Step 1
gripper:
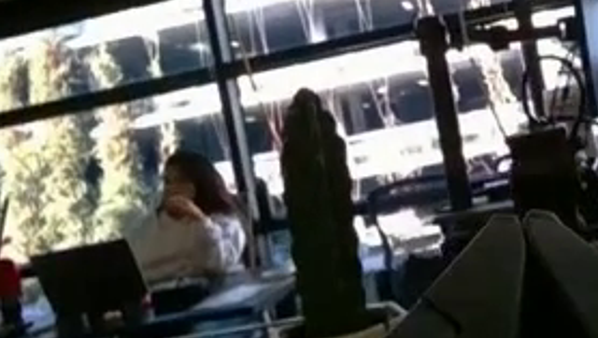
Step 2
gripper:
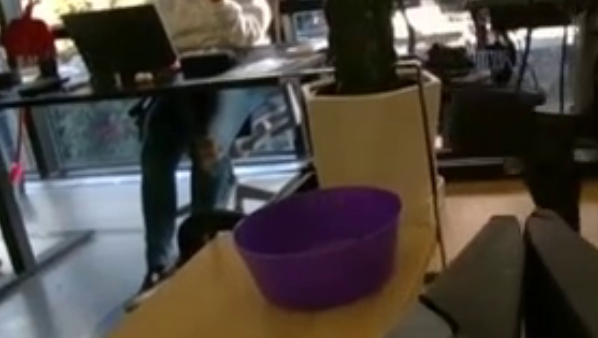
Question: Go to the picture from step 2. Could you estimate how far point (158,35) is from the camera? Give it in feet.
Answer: It's about 7.5 ft away.

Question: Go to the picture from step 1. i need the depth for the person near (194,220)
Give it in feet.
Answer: Estimated at 8.6 ft.

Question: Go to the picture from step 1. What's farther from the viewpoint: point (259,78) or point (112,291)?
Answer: I'd go with point (259,78).

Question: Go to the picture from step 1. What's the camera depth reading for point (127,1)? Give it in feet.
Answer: That's 11.9 ft.

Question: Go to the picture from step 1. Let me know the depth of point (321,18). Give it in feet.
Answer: About 11.2 ft.

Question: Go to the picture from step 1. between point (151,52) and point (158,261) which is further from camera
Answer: That would be point (151,52).

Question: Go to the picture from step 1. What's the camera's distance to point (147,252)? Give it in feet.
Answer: Around 8.4 ft.

